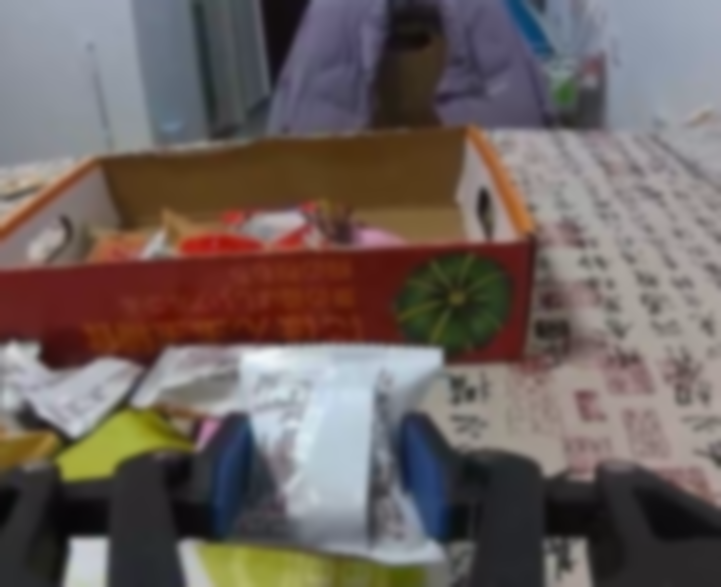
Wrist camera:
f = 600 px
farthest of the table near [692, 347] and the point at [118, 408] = table near [692, 347]
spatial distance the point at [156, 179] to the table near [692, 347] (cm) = 43.1
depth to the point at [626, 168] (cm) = 58.2
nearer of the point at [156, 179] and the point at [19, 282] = point at [19, 282]
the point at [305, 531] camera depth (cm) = 11.1
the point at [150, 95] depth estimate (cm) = 277.0
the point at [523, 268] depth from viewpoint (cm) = 28.1
